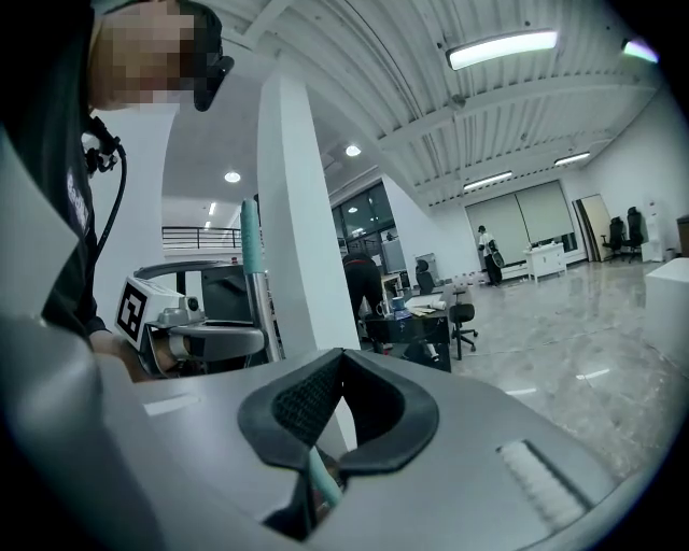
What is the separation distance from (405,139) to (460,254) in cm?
413.0

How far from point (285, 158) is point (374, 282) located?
1.194m

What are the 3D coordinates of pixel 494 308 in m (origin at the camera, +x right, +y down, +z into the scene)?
(2.784, 0.738, 2.360)

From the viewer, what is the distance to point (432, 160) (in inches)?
98.91

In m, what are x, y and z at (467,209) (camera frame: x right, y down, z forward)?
(3.783, -1.841, 4.170)

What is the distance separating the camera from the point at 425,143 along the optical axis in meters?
2.044

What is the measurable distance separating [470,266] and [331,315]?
17.731 feet

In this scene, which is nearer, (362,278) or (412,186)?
(362,278)

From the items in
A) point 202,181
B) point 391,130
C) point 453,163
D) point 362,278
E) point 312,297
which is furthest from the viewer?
point 202,181

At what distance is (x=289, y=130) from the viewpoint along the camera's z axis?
55.1 centimetres

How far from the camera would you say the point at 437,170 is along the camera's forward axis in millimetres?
2852

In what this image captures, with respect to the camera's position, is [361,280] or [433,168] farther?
[433,168]

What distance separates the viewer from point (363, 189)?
673.5 centimetres

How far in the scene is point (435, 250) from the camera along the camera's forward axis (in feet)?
16.314

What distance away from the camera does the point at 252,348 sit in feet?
0.472

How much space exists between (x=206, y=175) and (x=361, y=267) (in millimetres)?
6018

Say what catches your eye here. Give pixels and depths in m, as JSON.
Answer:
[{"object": "swivel office chair", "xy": [464, 316], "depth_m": 1.571}]

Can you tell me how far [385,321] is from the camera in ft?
3.063
